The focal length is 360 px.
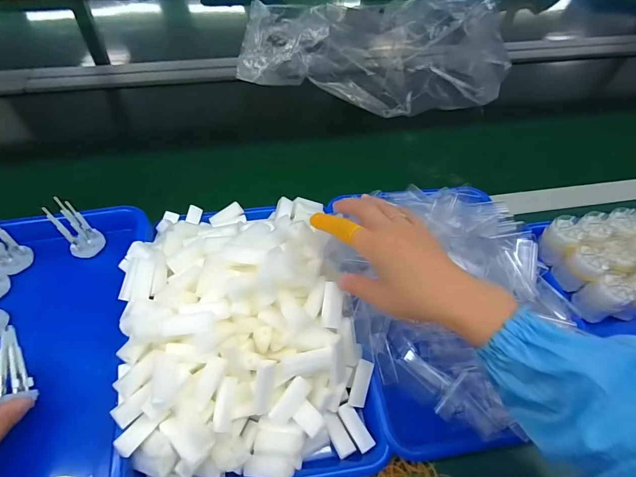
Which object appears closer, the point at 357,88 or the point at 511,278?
the point at 511,278

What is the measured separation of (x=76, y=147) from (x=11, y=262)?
1.112m

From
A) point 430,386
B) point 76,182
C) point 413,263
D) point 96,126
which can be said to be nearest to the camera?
point 413,263

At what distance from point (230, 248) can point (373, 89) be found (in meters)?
0.547

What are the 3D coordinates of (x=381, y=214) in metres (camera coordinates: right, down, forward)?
(0.058, -0.022, 0.342)

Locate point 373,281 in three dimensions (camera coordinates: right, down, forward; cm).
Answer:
(4.7, 3.8, 31.4)

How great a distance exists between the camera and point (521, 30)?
1.671m

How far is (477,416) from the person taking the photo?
1.193ft

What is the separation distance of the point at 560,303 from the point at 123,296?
1.535 ft

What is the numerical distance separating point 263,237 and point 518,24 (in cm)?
184.8

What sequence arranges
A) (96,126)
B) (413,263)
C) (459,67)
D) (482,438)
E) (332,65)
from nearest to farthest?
(413,263) < (482,438) < (332,65) < (459,67) < (96,126)

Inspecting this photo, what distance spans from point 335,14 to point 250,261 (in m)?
0.685

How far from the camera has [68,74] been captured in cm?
76.7

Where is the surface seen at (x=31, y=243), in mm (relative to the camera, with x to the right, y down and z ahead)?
(-351, 6, 421)

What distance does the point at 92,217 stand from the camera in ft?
1.379

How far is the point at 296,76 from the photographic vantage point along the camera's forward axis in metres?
0.705

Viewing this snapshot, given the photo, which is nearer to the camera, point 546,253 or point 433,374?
point 433,374

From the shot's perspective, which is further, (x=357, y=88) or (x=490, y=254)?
(x=357, y=88)

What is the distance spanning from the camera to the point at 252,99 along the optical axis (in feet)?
2.747

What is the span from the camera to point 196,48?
2.203 m

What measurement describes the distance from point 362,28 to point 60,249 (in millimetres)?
716

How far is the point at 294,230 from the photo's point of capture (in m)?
0.381

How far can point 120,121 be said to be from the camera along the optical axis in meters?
1.295
